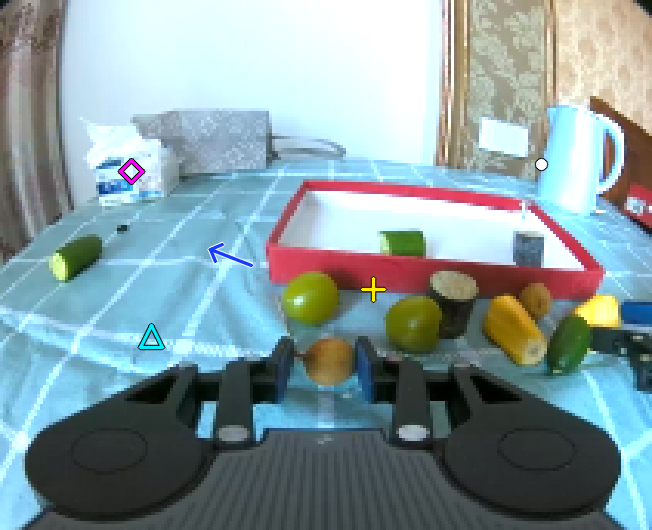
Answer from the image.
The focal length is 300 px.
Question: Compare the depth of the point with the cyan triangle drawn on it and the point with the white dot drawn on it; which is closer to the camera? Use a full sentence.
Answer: Of the point with the white dot drawn on it and the point with the cyan triangle drawn on it, the one nearer the lens is the point with the cyan triangle drawn on it.

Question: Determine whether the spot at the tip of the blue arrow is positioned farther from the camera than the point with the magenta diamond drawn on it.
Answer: No.

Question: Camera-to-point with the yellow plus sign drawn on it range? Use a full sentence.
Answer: Relative to the camera, the point with the yellow plus sign drawn on it sits at a depth of 9.1 inches.

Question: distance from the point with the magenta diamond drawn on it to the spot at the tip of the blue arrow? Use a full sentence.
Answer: In the real scene, the point with the magenta diamond drawn on it and the spot at the tip of the blue arrow are separated by 10.4 inches, point to point.

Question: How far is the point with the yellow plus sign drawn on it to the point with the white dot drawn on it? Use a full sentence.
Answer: Between the point with the yellow plus sign drawn on it and the point with the white dot drawn on it, the distance is 23.7 inches.

